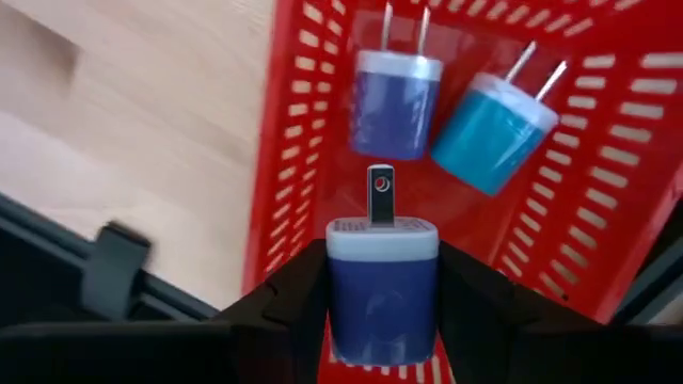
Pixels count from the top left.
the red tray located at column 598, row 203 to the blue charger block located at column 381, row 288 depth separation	3.0cm
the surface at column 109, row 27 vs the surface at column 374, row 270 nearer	the surface at column 374, row 270
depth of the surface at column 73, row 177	17.1cm
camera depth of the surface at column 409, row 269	8.4cm
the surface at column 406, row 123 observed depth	11.6cm
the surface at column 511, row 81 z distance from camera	13.5cm
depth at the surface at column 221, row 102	15.2cm
